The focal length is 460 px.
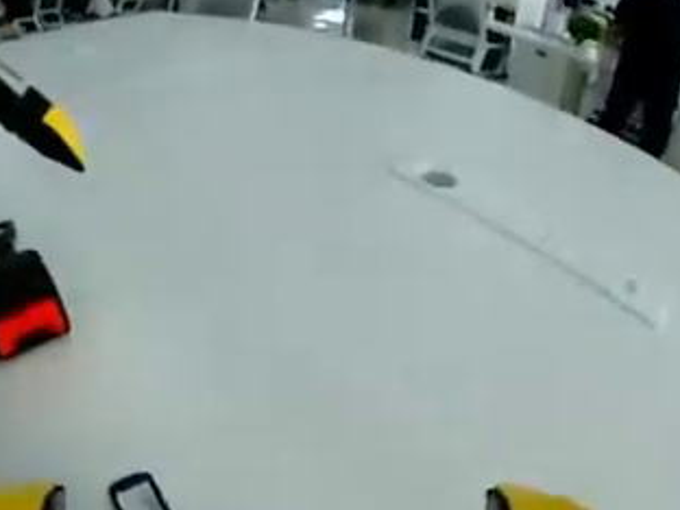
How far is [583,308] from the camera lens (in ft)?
1.064

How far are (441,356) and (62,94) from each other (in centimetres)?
69.4

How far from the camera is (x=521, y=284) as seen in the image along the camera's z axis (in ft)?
1.103

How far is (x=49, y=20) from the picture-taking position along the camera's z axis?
3.808 metres

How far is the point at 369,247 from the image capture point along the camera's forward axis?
34.5cm

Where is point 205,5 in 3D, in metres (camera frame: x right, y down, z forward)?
(-0.459, -0.953, 1.500)

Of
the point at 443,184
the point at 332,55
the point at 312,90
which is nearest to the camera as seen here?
the point at 443,184

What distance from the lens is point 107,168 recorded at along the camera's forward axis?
402 mm

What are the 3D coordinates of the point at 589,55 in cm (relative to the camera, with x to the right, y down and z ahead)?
(167.8, -130.3, 249.2)

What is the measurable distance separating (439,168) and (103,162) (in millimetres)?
352

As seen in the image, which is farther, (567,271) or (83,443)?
(567,271)

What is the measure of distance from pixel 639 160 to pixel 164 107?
82.9 centimetres

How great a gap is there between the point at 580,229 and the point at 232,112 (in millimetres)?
435

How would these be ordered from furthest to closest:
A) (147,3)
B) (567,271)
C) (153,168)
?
(147,3)
(153,168)
(567,271)

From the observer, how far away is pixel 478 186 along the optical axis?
0.467m

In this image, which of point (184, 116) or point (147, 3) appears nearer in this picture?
point (184, 116)

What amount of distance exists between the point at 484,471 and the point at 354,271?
0.161 m

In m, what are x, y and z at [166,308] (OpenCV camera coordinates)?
(-0.104, 0.032, 0.261)

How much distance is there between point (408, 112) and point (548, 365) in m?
0.470

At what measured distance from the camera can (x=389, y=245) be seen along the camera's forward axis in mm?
350

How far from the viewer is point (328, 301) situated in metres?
0.289

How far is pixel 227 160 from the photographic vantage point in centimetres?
44.0

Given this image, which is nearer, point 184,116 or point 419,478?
point 419,478
